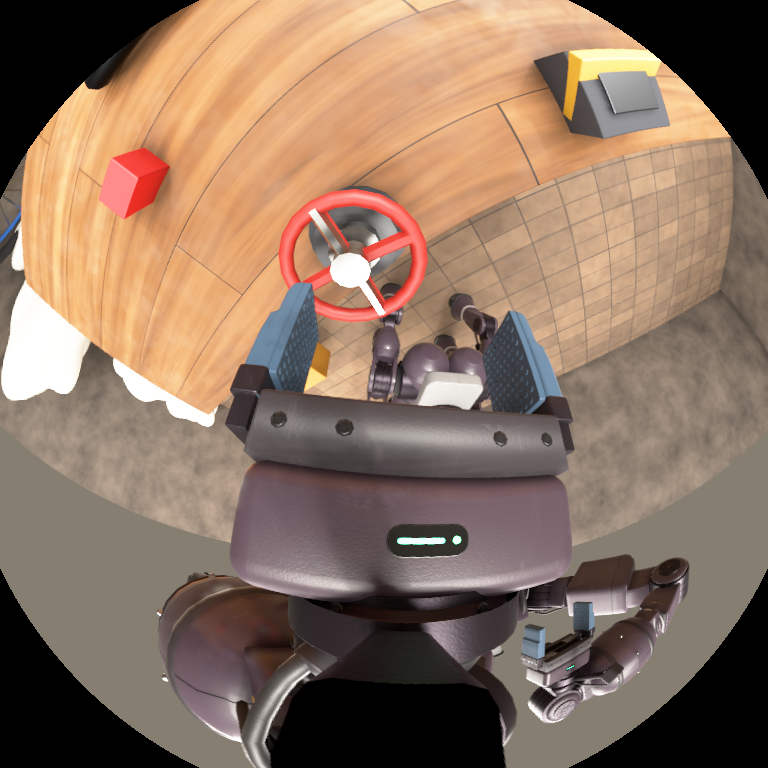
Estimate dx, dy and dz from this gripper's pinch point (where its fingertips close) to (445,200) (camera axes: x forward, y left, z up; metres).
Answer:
(0.061, -0.043, 0.136)

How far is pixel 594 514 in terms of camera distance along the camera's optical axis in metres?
1.053

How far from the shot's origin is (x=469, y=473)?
0.198ft

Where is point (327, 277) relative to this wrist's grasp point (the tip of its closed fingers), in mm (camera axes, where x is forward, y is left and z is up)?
(50, 55, 48)

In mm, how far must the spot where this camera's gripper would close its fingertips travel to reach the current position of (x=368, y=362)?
1410

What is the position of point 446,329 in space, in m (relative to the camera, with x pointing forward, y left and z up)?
(1.324, -0.334, 0.291)

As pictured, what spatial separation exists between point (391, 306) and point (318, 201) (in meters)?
0.100

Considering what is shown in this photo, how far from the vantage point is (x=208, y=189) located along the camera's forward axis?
6.14 inches

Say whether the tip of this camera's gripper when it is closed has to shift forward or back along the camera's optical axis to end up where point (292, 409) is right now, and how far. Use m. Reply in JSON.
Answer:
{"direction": "back", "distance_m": 0.062}

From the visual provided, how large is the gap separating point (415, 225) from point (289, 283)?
102 millimetres

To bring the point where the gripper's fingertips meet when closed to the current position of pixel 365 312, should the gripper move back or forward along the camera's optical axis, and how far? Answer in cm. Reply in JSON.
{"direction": "forward", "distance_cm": 8.0}

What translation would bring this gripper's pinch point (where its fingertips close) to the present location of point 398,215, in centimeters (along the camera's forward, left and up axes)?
(1.3, 0.3, 7.6)

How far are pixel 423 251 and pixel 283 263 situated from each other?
10.1cm

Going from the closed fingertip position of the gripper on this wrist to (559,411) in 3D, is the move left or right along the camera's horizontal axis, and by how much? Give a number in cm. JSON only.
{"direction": "right", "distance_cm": 5.3}

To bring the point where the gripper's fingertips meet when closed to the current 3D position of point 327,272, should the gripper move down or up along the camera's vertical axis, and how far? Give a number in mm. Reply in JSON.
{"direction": "up", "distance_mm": 51}

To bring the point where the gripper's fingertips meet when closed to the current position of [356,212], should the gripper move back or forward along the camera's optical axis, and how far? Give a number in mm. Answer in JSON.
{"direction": "forward", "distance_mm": 47}

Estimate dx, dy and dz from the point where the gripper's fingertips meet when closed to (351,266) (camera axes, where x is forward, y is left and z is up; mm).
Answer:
(36, 35, 49)

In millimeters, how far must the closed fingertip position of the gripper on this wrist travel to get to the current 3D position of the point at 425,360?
637

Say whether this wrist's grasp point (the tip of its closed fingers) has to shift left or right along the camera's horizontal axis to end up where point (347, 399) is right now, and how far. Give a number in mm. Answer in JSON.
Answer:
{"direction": "left", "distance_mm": 23}

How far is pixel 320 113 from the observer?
0.119m
